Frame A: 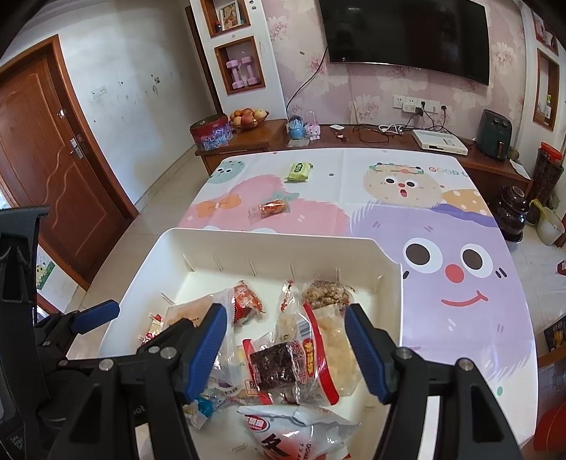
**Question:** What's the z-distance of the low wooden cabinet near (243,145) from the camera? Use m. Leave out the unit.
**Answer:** 1.21

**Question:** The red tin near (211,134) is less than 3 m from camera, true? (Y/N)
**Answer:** Y

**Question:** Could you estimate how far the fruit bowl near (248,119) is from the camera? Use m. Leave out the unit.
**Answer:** 1.29

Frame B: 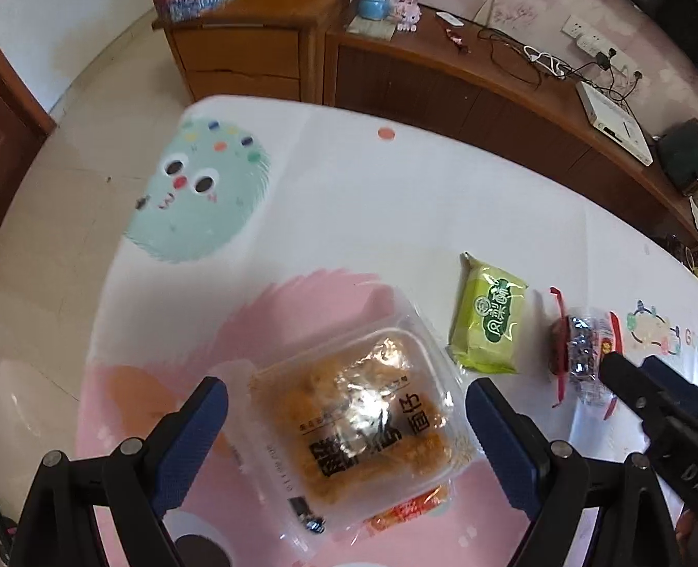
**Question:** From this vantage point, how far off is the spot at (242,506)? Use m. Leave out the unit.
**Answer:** 0.14

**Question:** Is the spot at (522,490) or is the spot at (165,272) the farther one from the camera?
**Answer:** spot at (165,272)

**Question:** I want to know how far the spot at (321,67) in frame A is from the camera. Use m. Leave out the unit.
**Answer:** 1.20

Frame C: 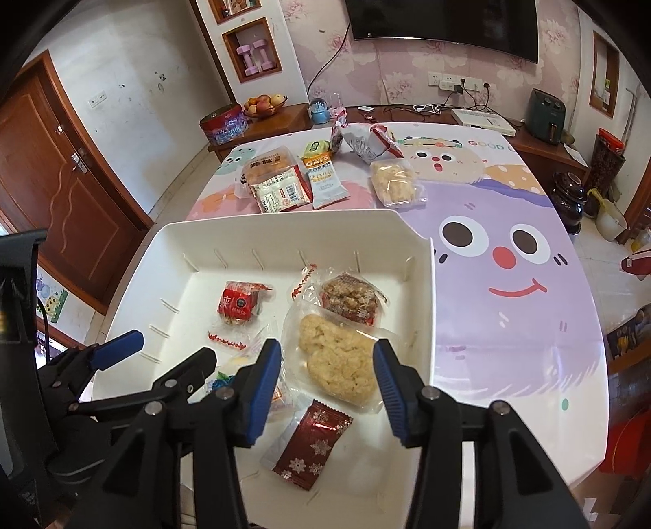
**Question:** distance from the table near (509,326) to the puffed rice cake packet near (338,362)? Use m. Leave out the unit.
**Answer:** 0.18

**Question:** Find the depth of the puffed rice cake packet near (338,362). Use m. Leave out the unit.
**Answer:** 0.19

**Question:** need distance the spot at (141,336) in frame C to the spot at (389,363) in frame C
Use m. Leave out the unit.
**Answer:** 0.21

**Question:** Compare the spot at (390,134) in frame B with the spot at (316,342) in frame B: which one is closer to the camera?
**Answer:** spot at (316,342) in frame B

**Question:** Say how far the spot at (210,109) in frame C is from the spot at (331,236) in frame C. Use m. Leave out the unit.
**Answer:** 3.04

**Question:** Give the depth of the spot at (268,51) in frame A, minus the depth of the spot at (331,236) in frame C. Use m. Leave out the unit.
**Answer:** 0.88

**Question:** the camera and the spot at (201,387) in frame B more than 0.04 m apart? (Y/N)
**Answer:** Y

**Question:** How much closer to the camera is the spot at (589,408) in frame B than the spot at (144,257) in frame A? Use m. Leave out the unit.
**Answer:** 1.29

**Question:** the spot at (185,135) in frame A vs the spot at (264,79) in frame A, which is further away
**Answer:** spot at (185,135) in frame A

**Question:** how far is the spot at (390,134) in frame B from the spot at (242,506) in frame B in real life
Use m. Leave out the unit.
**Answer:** 0.27

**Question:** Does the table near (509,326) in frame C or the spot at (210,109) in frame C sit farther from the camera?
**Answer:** spot at (210,109) in frame C

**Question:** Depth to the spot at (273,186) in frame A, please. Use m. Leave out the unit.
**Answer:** 0.49

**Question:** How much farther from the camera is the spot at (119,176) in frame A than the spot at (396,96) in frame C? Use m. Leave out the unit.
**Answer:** 0.56

